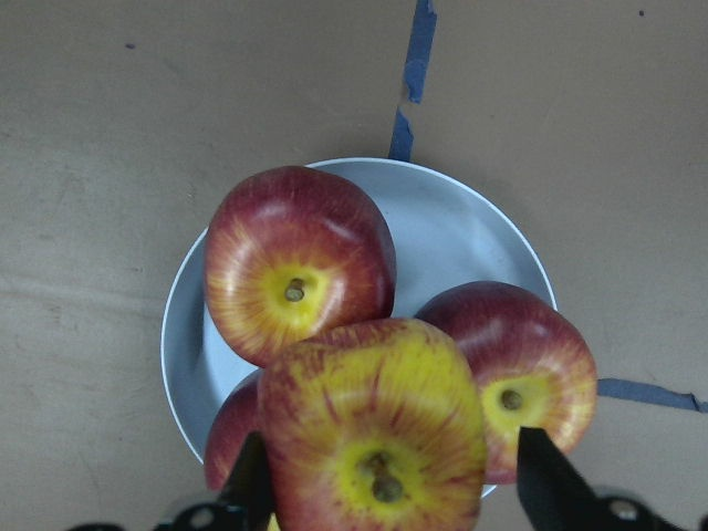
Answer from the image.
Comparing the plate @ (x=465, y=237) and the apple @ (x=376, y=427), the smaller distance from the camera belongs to the apple.
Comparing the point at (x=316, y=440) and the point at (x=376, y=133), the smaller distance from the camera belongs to the point at (x=316, y=440).
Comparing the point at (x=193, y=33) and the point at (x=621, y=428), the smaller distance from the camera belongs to the point at (x=193, y=33).
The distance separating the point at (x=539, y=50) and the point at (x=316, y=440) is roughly 19.4 centimeters.
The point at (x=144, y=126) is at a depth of 23.4 centimeters.
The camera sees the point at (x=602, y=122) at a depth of 23.4 centimeters.
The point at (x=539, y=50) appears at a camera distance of 22.8 centimeters.
